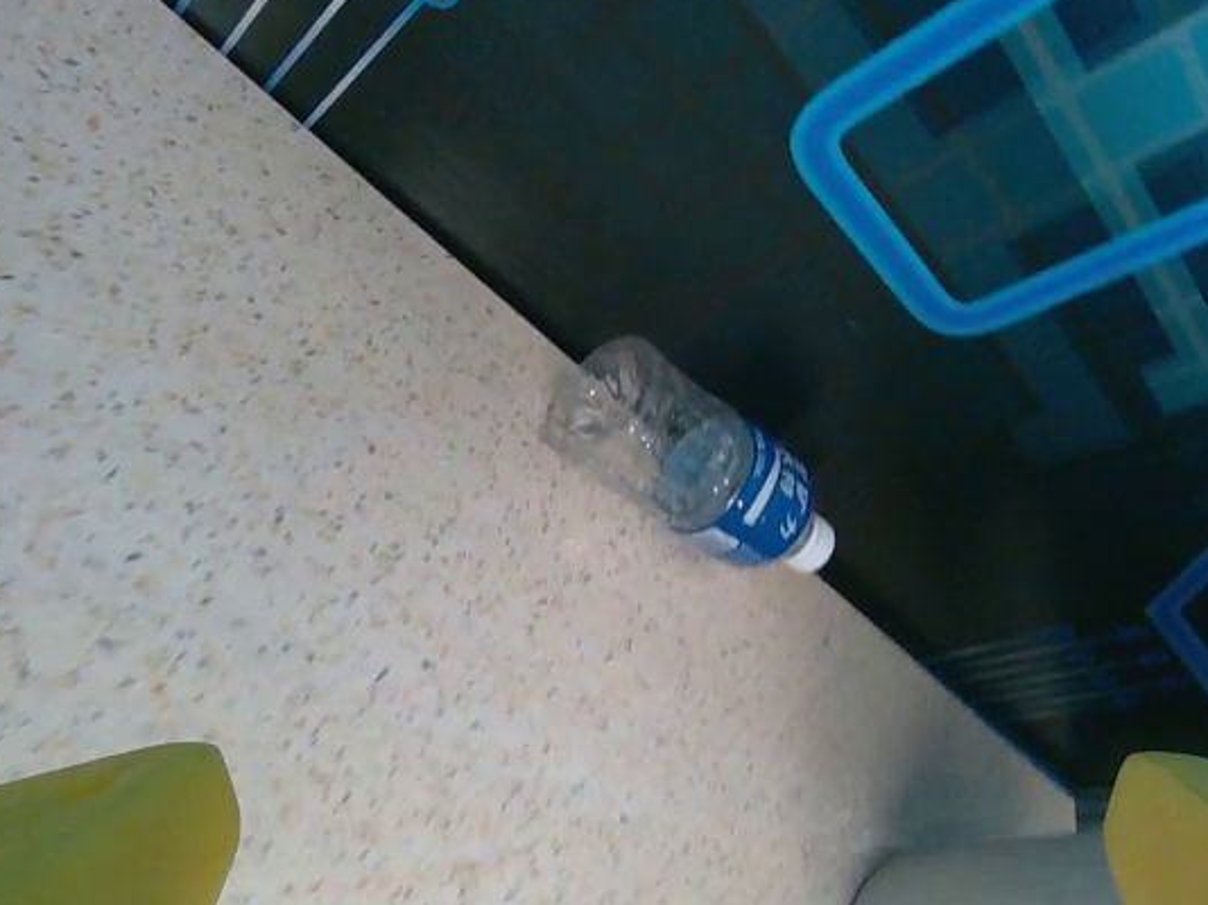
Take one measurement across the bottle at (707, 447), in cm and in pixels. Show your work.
True span ≈ 5.6 cm
Endpoints: (658, 512), (734, 413)
Span in the image = √((734 − 658)² + (512 − 413)²) = 125 px
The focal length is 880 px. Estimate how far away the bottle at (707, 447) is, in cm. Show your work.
Distance from the camera = focal length × true span / span in the image = 880 × 5.6 / 125 = 39.4 cm
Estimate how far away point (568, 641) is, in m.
0.366
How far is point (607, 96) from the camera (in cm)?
31.8
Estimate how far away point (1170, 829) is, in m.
0.082
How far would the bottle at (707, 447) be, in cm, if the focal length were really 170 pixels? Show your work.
Distance from the camera = focal length × true span / span in the image = 170 × 5.6 / 125 = 7.6 cm
